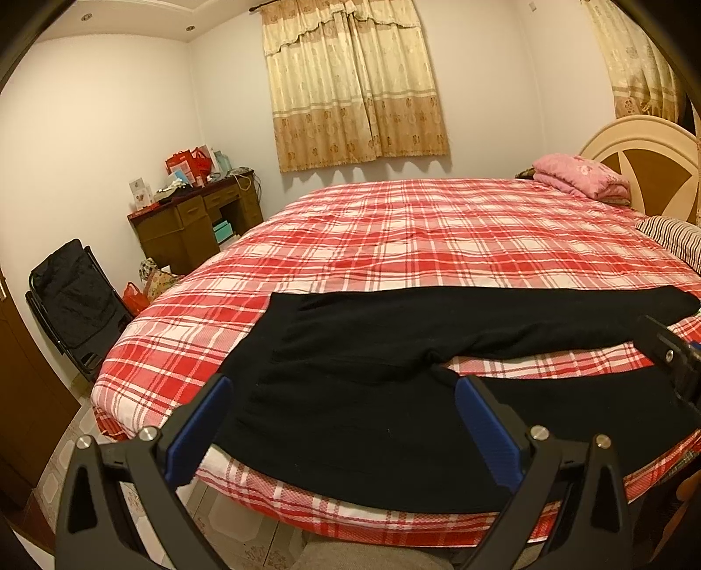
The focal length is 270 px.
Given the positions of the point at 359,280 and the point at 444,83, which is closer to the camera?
the point at 359,280

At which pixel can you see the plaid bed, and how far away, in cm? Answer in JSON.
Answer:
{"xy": [438, 228], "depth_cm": 65.7}

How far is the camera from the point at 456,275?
446mm

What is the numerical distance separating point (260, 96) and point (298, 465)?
2.879 m

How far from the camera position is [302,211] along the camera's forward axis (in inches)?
40.42

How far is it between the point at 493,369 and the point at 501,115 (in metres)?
2.517

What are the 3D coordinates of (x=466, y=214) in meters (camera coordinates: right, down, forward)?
(0.384, -0.260, 0.738)

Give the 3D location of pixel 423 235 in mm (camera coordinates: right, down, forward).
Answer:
(198, -157, 629)

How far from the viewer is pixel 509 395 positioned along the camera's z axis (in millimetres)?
226

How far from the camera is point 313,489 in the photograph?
19.8 centimetres

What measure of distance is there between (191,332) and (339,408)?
270 mm

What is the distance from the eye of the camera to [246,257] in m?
0.633

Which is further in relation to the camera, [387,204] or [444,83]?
[444,83]

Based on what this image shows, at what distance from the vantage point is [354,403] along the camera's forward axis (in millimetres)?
263

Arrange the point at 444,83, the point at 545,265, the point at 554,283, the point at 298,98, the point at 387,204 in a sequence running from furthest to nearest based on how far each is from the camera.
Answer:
the point at 298,98 → the point at 444,83 → the point at 387,204 → the point at 545,265 → the point at 554,283

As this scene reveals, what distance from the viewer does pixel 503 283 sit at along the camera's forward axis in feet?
1.330

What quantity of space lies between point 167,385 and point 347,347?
0.836 ft

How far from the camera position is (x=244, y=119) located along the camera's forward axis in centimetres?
213.5
